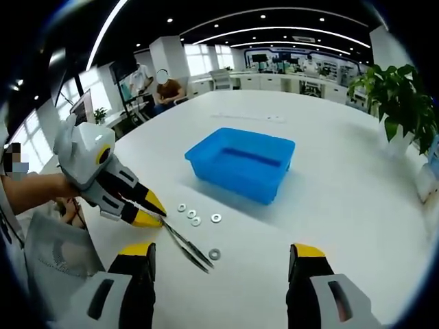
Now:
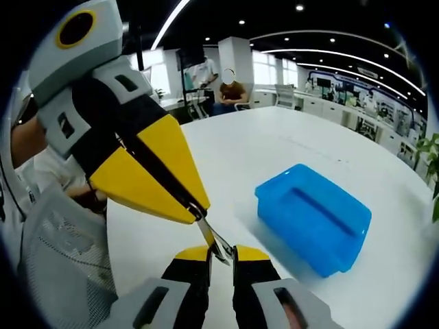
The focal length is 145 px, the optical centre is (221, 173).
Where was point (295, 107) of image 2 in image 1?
[234, 88]
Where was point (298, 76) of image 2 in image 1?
[233, 58]
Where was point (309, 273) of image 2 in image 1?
[254, 206]
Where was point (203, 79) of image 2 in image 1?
[139, 86]
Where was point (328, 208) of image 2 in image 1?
[258, 154]
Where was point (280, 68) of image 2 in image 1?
[214, 55]
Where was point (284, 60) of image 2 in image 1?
[217, 46]
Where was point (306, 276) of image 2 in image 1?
[252, 209]
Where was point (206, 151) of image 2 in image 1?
[151, 146]
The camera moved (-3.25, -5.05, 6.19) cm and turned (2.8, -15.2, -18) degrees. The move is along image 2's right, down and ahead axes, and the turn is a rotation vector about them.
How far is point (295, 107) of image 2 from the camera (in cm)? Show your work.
Match in image 1: (234, 88)
Lens distortion: too large to triangulate
Estimated depth ≈ 209.0 cm
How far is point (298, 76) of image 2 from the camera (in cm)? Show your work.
Match in image 1: (233, 58)
Lens distortion: too large to triangulate
Estimated depth ≈ 400.1 cm
